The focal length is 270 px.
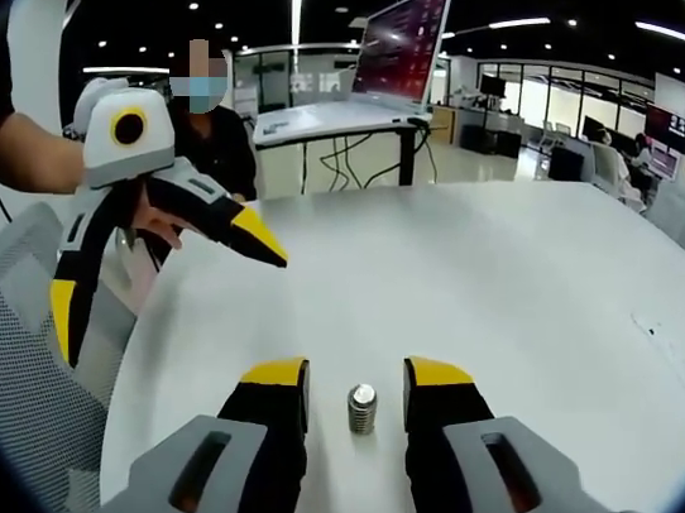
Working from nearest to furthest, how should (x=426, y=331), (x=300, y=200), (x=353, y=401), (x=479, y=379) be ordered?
(x=353, y=401)
(x=479, y=379)
(x=426, y=331)
(x=300, y=200)

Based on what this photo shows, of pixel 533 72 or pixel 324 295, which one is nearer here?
pixel 324 295

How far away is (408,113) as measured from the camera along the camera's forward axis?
1.156 feet

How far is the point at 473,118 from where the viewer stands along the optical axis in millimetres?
3967

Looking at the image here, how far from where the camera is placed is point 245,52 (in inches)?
159.30

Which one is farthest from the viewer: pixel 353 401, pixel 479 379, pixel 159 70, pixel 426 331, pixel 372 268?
pixel 159 70

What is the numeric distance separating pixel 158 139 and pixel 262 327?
181 mm

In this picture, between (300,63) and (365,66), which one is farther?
(300,63)

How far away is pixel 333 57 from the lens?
4.30 meters

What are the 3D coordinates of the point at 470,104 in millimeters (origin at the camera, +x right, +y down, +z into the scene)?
(2505, -2948, 4177)

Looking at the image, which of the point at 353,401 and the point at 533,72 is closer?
the point at 353,401

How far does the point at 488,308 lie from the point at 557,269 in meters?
0.16

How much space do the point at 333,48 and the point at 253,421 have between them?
5.90 metres

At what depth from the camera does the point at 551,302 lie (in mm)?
233

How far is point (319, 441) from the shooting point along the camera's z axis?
146mm

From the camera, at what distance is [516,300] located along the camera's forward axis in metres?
0.24

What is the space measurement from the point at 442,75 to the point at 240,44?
14.379 ft

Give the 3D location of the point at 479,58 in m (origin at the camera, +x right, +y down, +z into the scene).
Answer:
(3.061, -4.378, 4.169)

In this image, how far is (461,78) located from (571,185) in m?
5.74

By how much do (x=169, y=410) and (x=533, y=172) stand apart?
4898 millimetres

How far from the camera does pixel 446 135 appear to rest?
14.095ft

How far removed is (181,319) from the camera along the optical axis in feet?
0.77

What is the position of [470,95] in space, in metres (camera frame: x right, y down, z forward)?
(2.528, -3.149, 4.137)
